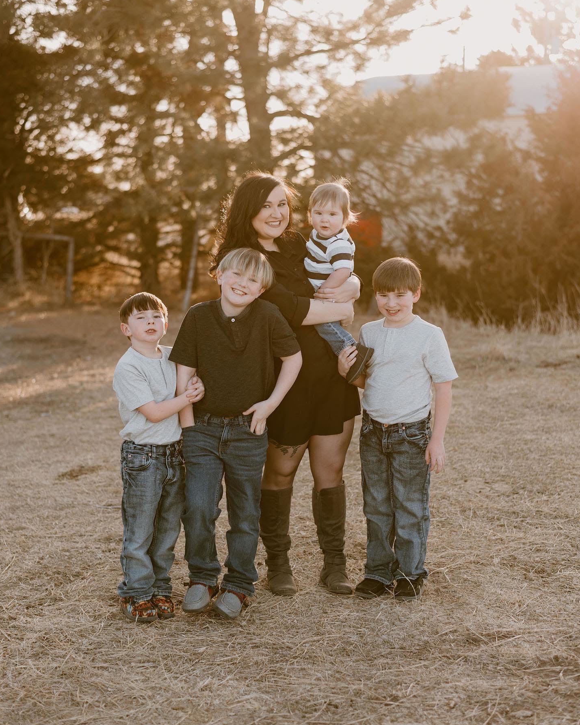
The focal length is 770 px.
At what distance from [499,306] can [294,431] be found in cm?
782

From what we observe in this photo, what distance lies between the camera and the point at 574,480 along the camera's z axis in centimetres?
445

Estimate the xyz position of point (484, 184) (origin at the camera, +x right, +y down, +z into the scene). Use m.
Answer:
(2.70, -2.47, 10.68)

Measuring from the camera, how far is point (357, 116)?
10.4 metres

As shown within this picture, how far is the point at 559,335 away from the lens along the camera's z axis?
8.94m

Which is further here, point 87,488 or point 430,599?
point 87,488

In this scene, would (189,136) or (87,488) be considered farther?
(189,136)

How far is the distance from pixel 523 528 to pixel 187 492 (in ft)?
6.06

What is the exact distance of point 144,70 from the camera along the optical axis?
1261 cm

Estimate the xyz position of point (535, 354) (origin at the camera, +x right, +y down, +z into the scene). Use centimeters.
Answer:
(257, -8, 805)

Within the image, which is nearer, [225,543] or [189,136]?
[225,543]

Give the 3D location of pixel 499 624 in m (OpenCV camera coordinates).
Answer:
(0.76, 0.95, 2.80)

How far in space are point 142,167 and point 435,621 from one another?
11384mm

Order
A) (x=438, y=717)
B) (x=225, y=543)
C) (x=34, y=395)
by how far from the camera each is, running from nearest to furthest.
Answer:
(x=438, y=717) < (x=225, y=543) < (x=34, y=395)

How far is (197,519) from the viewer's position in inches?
112

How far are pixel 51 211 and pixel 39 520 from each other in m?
12.4

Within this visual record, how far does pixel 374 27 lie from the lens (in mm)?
10531

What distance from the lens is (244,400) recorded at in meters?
2.82

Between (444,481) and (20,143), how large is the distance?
13.2 metres

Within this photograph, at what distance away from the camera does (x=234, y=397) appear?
281 centimetres

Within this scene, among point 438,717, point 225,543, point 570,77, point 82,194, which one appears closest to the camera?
point 438,717

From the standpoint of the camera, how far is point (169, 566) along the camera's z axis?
2965mm

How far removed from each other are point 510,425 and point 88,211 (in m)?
11.9
